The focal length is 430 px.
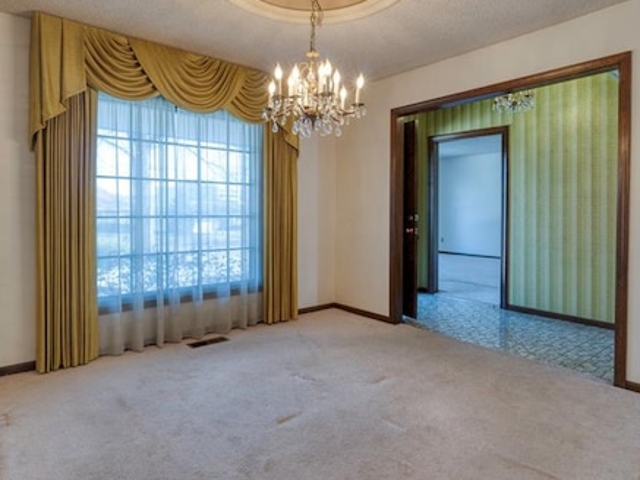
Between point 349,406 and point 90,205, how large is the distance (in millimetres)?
2480

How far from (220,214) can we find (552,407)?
10.2 feet

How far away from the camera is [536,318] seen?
16.7 feet

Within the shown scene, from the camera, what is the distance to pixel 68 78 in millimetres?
3179

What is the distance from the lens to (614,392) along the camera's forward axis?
3057 mm

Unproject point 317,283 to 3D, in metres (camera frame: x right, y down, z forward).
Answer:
(-0.04, 0.51, 5.28)

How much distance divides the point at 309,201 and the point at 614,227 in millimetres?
3247

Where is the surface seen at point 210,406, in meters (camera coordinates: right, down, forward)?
(-0.69, 1.03, 2.77)

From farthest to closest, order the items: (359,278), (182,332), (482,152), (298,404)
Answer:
(482,152), (359,278), (182,332), (298,404)

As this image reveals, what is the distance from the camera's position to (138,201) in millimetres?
3697

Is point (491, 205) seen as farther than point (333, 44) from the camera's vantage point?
Yes

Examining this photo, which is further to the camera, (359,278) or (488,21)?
(359,278)

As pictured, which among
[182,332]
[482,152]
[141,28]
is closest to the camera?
[141,28]

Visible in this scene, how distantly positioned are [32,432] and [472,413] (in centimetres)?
252

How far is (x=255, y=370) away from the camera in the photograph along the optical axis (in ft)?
11.0

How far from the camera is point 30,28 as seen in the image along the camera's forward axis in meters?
3.17

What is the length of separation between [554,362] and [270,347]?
7.76 feet

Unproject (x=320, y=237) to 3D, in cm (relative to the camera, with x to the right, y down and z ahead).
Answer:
(-1, -4, 526)

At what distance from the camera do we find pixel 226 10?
9.89 ft

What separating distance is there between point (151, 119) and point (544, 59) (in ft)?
10.9

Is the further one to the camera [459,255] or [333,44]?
[459,255]

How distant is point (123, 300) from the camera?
3.74 meters

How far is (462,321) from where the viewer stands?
4.93m
